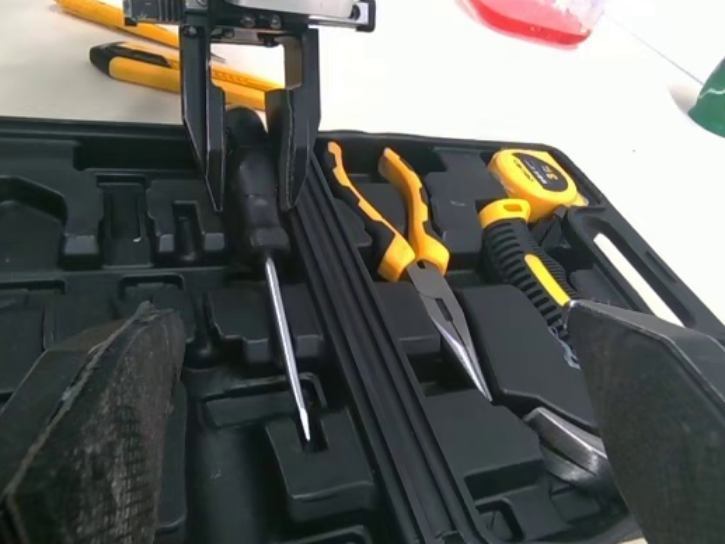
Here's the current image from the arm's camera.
Can you measure pixel x=540, y=327 to pixel x=623, y=173, in mm? 262
How far away from the viewer does pixel x=623, y=173 sit, in mm? 445
Let me know whether pixel x=150, y=117 is farther from the camera than 600 millimetres. Reply YES or NO. NO
From this vantage point, how far off is pixel x=234, y=128, in mm? 241
What's the camera depth reading for pixel x=143, y=324, in mm? 83
Based on this photo, what's the distance between pixel x=276, y=209 and pixel x=302, y=157, in mm? 24
Is pixel x=276, y=209 in excess of 130 millimetres from the lens? Reply YES or NO. YES
